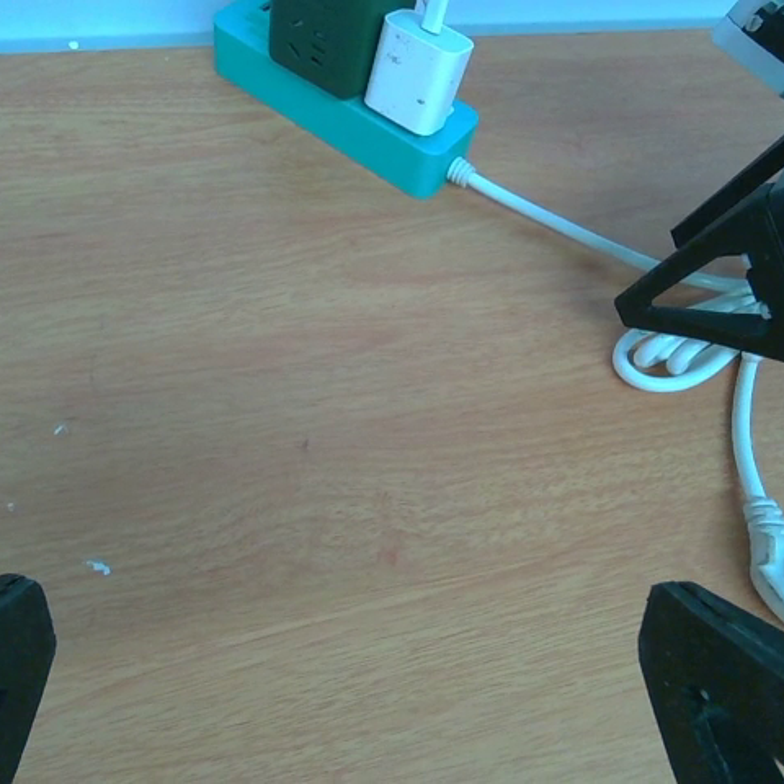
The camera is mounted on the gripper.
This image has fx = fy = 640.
Cropping away the lower part of the picture bit by bit, which of the dark green cube plug at 324,40 or the turquoise socket strip at 410,162 is the last to remain? the dark green cube plug
Printing this photo line by line beginning at the top, would the dark green cube plug at 324,40 start printing earlier than the turquoise socket strip at 410,162? yes
